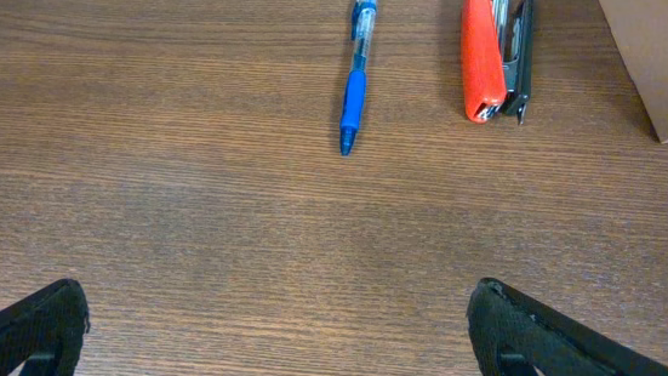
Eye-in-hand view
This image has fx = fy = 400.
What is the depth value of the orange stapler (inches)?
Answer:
8.9
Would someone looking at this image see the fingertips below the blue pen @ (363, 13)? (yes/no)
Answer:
Yes
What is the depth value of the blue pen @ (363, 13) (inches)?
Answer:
10.5
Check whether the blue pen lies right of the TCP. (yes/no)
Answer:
Yes
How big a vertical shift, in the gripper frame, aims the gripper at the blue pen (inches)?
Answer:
up 1.7
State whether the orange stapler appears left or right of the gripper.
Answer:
right
